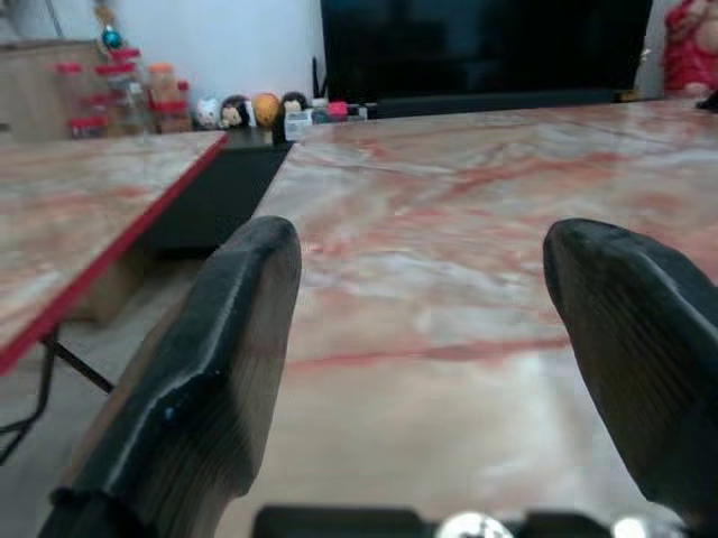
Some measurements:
1. What is the direct line distance between point 508,498 and point 404,232?
A. 48.7cm
B. 26.9cm
B.
2. farther from camera: point 551,127 or point 404,232?
A. point 404,232
B. point 551,127
B.
3. Can you tell me whether point 573,238 or point 67,205 is closer to the camera?
A. point 573,238
B. point 67,205
A.
4. Estimate how far from the lens point 526,169 is.
A. 18.6cm
B. 56.3cm
C. 32.3cm
D. 97.9cm
B.
5. As seen in the photo, which lies farther from the camera: point 508,498 or point 384,172?
A. point 384,172
B. point 508,498
A.
6. Now find how far point 384,172 is from point 526,169.
A. 17.7cm
B. 9.0cm
C. 35.0cm
A.
